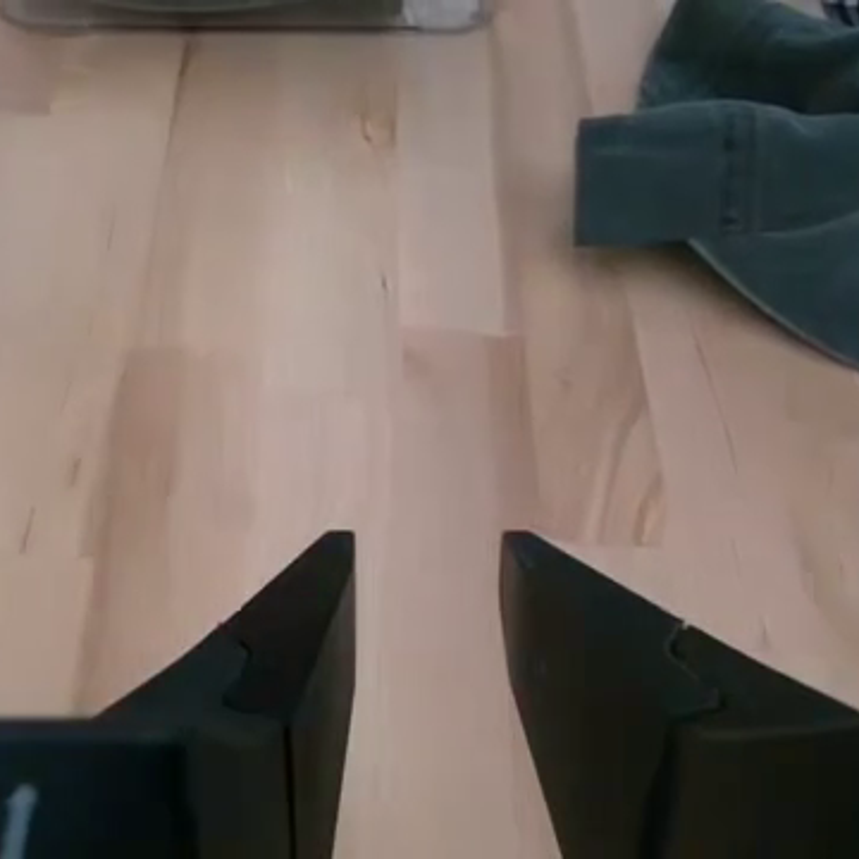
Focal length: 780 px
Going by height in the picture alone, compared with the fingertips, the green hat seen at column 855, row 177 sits higher.
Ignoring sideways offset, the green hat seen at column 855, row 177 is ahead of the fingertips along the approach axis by 21.0 centimetres.
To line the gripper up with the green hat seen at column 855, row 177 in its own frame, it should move 17.6 centimetres right and 4.9 centimetres up.
